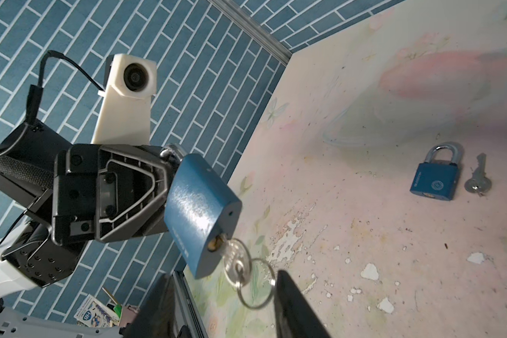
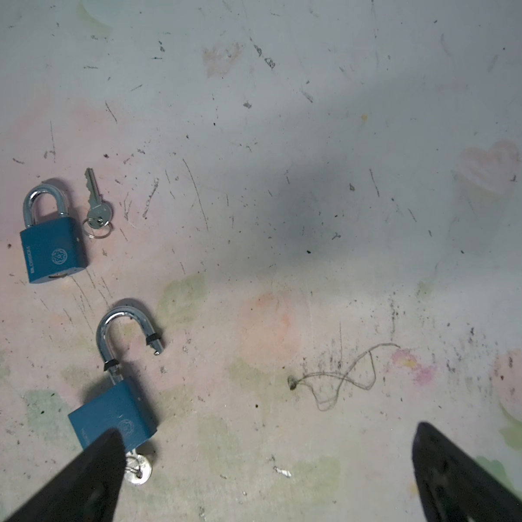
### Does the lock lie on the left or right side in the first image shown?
Right

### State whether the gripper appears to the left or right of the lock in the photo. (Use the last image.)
Right

